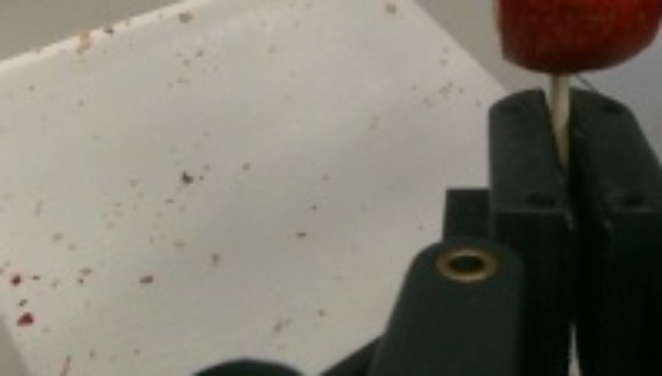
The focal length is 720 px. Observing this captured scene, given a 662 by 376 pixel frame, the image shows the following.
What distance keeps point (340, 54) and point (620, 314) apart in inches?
5.83

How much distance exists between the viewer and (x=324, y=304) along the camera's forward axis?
165mm

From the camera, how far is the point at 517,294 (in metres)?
0.066

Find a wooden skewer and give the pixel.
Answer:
(560, 108)

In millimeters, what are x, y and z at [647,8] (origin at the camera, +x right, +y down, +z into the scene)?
(36, -20, 76)

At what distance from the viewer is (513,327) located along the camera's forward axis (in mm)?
62

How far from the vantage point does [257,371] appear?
6.6cm

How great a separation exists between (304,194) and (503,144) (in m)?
0.098

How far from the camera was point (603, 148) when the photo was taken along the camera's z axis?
8.3cm

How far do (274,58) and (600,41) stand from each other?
0.140m

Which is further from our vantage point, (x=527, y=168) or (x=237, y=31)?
(x=237, y=31)

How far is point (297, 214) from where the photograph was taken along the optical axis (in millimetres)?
179

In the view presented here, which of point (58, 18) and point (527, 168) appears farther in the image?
point (58, 18)

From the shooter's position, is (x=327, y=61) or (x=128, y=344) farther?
(x=327, y=61)

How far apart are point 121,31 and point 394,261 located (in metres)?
0.102

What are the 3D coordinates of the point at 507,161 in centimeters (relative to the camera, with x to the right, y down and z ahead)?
(2.1, -0.3, 8.5)

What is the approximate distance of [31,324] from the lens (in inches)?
6.39

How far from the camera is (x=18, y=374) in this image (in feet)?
0.509
